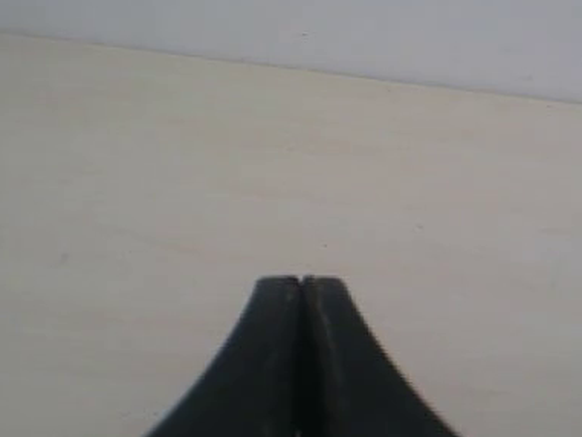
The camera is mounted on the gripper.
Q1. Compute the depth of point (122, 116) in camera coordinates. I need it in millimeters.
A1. 601

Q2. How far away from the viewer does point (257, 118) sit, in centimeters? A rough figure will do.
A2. 62

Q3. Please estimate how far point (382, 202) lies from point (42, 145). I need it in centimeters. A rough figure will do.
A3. 25

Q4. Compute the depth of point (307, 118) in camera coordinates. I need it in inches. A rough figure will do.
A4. 25

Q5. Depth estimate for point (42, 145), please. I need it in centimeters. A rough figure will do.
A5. 55

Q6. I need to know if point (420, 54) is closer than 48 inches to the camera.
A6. Yes

